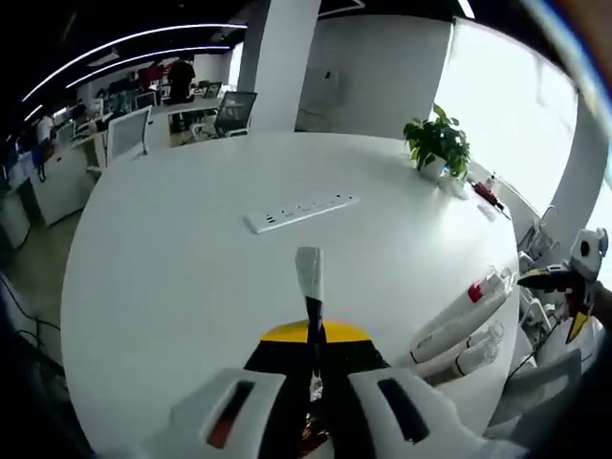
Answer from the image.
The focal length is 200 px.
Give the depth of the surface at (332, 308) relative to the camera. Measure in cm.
27.1

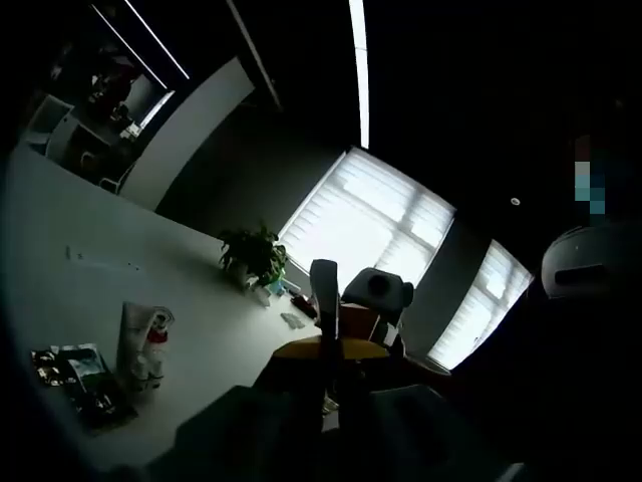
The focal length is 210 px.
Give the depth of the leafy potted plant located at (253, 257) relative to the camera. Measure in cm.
102.7

